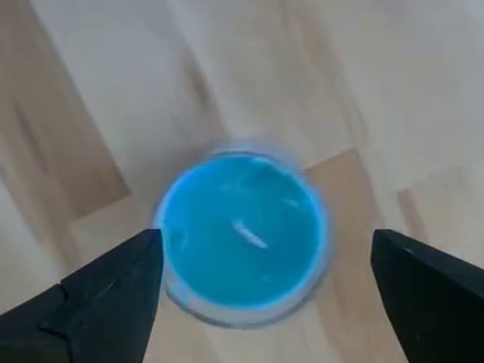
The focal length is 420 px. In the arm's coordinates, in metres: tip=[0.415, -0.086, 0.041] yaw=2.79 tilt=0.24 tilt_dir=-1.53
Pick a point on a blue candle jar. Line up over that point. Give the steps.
Blue candle jar: at (241, 219)
Where the gripper would land: (276, 231)
Offset right in the image ≈ -0.011 m
Offset up in the image ≈ 0.003 m
Image right, in the arm's axes = (cos(yaw), sin(yaw)) = (cos(2.79), sin(2.79)) = (-0.939, 0.344)
Image up, in the arm's axes = (-sin(yaw), cos(yaw)) = (-0.344, -0.939)
Move = offset right · image right + offset up · image up = -0.011 · (-0.939, 0.344) + 0.003 · (-0.344, -0.939) = (0.009, -0.007) m
Target = tip + move = (0.415, -0.086) + (0.009, -0.007) = (0.424, -0.093) m
Distance to move = √(0.009² + (-0.007)²) = 0.011 m
Lined up to begin with (within 0.02 m)? 0.011 < 0.02, so yes
